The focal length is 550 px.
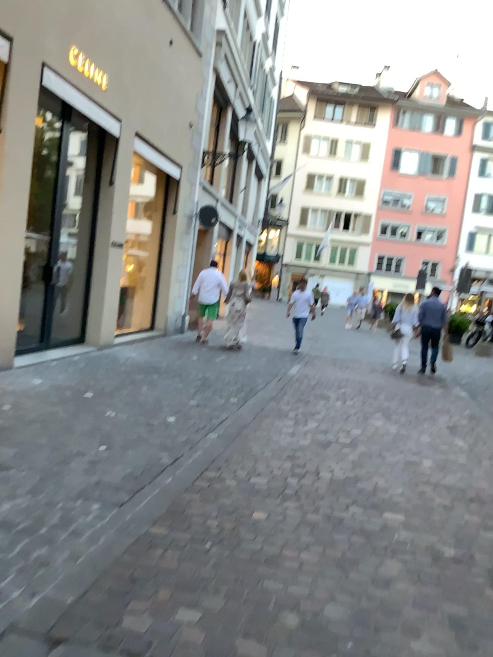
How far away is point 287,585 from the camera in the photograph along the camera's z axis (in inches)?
99.1

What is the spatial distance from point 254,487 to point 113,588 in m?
1.47

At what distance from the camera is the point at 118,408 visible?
4723mm

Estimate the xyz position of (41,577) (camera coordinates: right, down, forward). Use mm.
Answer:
(-893, 1120, 2389)

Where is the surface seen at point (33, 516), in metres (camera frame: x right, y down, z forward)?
(-1.14, 1.05, 2.94)

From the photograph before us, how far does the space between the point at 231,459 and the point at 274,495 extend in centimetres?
59

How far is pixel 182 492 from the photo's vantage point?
11.4ft

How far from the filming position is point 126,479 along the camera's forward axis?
11.6ft

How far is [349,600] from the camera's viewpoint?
8.04ft

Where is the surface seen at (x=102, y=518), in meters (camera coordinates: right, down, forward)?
(-0.78, 1.08, 2.99)

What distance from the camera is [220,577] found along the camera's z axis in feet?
8.23

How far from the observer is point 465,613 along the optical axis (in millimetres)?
2430

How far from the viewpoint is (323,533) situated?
311 cm

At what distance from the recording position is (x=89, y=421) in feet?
14.3

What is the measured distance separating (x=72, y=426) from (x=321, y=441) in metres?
2.06
